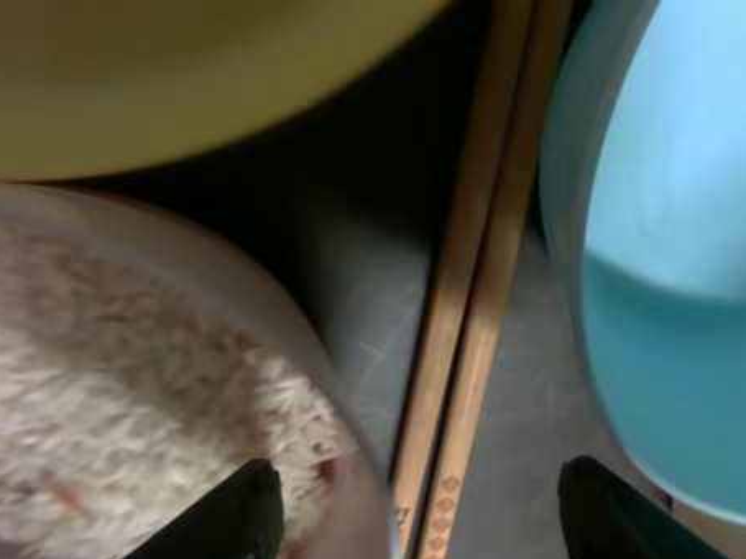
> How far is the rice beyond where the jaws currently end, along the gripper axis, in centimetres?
1.8 cm
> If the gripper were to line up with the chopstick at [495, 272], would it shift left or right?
right
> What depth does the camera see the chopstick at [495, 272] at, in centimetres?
11.5 cm
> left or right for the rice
left
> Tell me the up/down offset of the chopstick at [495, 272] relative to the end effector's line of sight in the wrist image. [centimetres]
up by 2.6 cm
